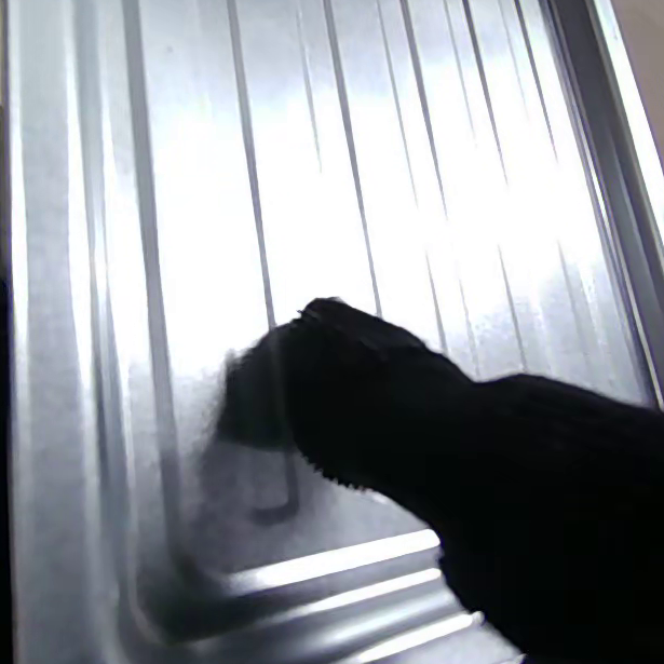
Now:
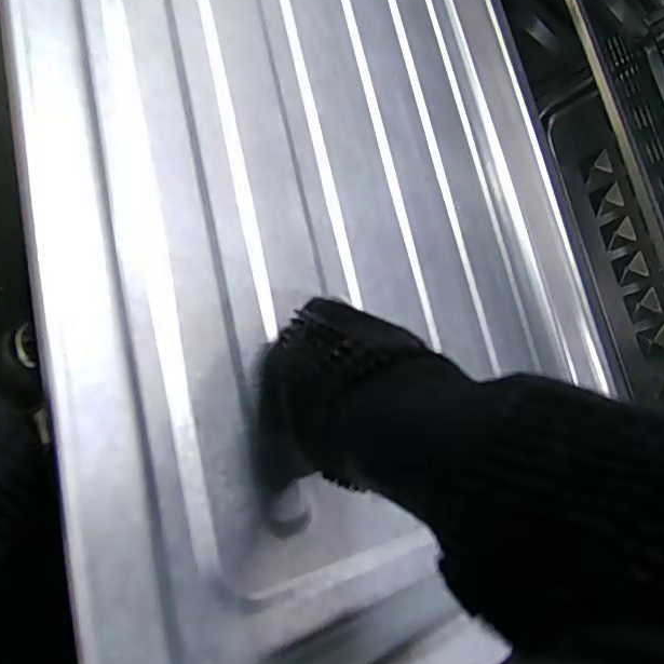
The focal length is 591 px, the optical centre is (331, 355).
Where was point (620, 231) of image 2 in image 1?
hidden
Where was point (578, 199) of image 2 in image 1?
hidden
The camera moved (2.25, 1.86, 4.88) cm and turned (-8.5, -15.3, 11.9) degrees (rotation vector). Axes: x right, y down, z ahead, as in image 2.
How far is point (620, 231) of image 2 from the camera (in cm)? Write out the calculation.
In image 1: hidden, so can't triangulate
Estimated depth: about 31.8 cm
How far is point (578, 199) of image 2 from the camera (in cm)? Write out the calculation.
In image 1: hidden, so can't triangulate
Estimated depth: about 33.6 cm
